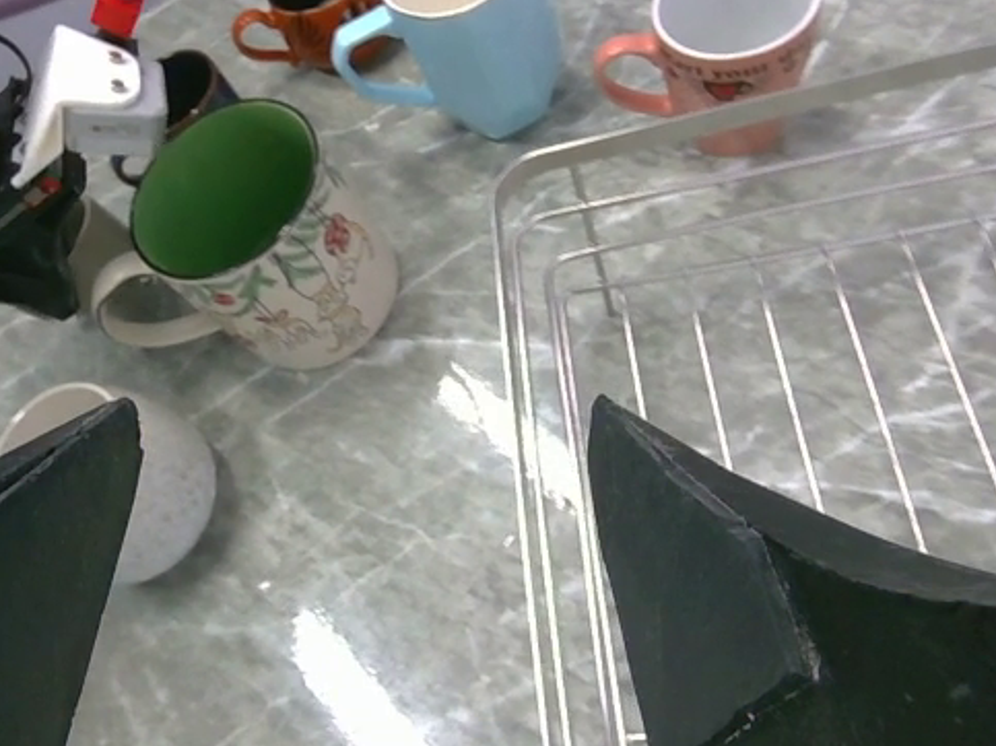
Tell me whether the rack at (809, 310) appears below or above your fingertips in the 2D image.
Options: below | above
above

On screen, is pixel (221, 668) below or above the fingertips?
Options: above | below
below

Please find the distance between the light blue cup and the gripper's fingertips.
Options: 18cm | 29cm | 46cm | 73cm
29cm

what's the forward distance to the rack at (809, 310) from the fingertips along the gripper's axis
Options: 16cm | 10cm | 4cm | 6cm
16cm

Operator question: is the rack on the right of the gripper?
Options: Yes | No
Yes

